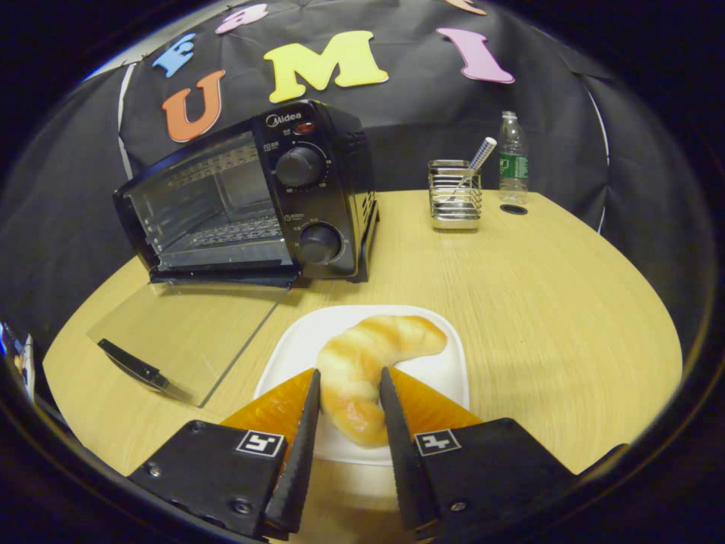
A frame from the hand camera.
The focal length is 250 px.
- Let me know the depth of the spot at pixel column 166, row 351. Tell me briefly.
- The camera is separated from the spot at pixel column 166, row 351 by 176 millimeters.
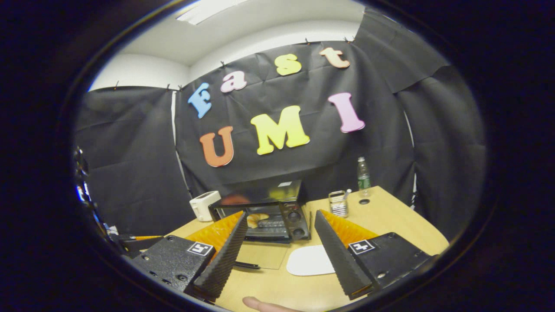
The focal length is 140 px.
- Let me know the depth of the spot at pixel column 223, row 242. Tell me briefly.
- The camera is separated from the spot at pixel column 223, row 242 by 80 millimeters.
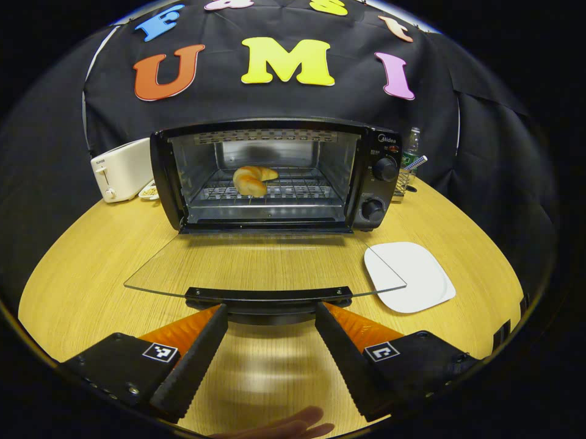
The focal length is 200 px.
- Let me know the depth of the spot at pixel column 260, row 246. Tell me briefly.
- The camera is separated from the spot at pixel column 260, row 246 by 267 millimeters.
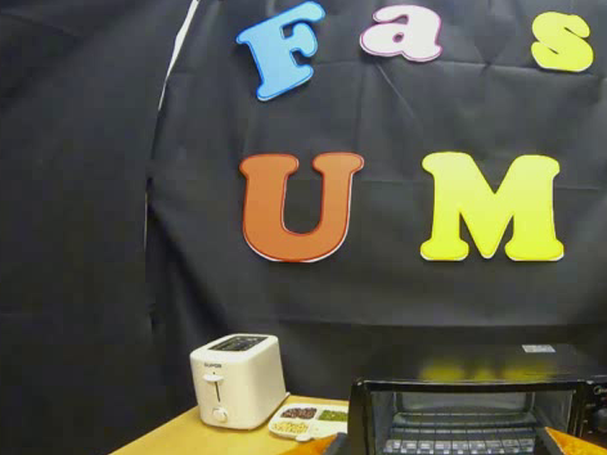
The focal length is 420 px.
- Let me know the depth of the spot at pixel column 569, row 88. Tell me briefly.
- The camera is separated from the spot at pixel column 569, row 88 by 815 millimeters.
